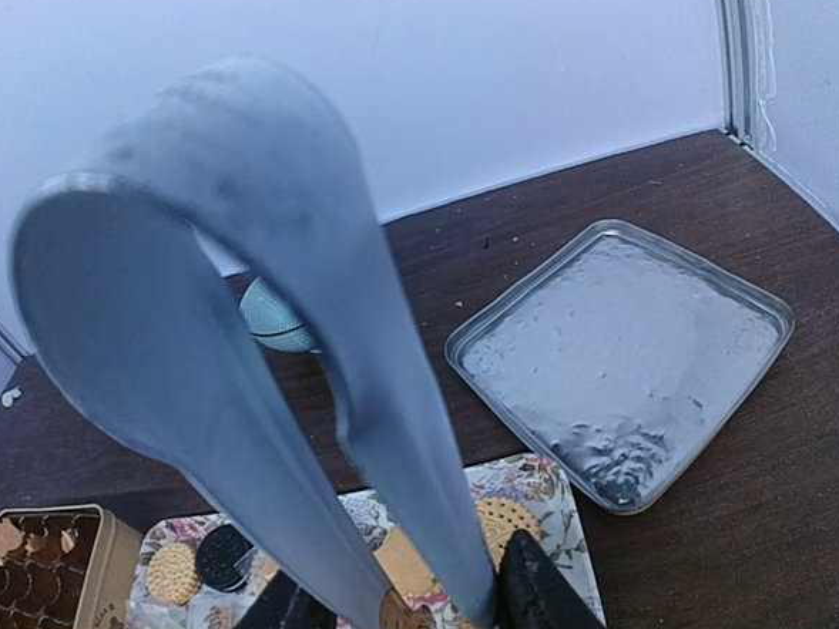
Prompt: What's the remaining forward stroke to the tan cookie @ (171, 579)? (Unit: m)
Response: roughly 0.098m

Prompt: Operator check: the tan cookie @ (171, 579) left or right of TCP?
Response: left

